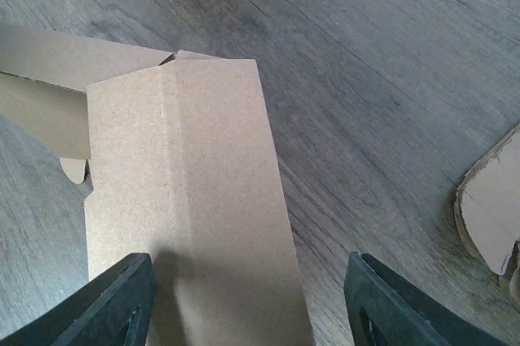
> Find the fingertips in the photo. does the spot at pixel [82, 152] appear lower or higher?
In the photo, the spot at pixel [82, 152] appears higher than the fingertips.
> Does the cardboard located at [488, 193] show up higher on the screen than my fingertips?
Yes.
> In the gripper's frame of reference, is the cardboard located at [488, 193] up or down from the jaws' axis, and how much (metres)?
It's 0.081 m down in the gripper's frame.
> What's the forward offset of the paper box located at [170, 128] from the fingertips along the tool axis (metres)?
Around 0.031 m forward.
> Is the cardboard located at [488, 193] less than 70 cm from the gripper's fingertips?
Yes.
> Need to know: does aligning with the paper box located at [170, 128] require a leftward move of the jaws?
Yes.
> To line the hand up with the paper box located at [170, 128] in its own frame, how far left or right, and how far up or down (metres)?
Shift 0.026 m left and 0.032 m up.
